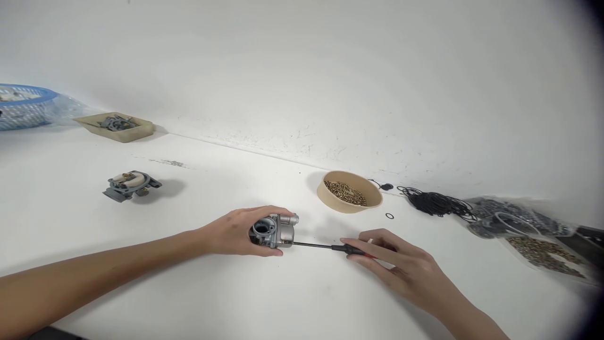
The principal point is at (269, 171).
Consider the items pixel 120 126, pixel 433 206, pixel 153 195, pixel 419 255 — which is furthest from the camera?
pixel 120 126

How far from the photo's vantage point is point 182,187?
34.3cm

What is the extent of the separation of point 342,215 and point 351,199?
0.066 m

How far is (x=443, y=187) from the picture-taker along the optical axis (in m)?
0.450

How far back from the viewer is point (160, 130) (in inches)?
20.75

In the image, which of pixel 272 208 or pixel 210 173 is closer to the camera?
pixel 272 208

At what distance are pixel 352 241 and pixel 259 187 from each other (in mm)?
238

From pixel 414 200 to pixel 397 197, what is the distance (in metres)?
0.038

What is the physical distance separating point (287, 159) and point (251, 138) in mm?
151

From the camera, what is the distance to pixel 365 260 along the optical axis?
0.209 m

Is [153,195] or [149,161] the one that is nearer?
[153,195]

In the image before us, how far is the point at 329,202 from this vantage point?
13.25 inches

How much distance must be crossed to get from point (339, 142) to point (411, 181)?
0.297 m

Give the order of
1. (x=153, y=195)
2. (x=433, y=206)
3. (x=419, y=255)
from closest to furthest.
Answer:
(x=419, y=255), (x=153, y=195), (x=433, y=206)

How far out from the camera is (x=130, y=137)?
17.54 inches

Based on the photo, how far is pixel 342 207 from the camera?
326 millimetres

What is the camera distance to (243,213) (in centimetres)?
23.3

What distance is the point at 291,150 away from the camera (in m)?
0.470

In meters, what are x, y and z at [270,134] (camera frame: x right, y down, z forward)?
(0.004, -0.150, 0.444)

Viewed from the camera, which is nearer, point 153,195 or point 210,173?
point 153,195

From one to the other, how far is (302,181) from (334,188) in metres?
0.089

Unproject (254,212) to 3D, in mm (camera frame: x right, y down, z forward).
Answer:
(-23, 83, 232)

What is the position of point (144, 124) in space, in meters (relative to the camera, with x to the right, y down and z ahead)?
(-0.401, -0.201, 0.471)
